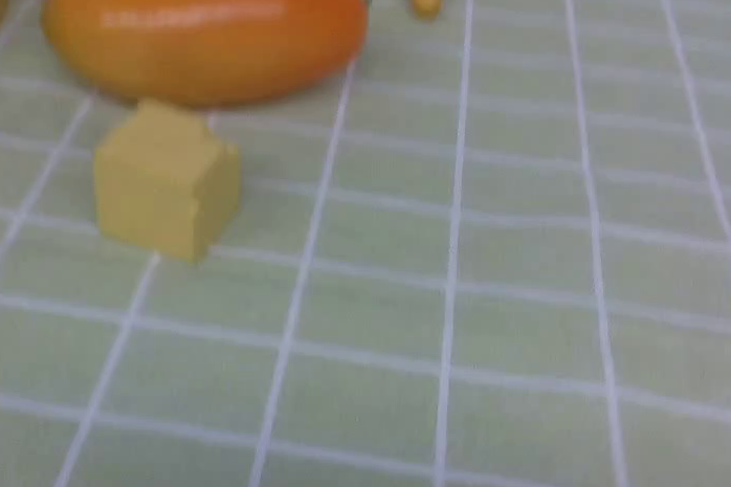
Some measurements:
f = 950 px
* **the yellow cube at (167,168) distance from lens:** 11.3 inches.
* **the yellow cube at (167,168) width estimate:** 2.0 inches.
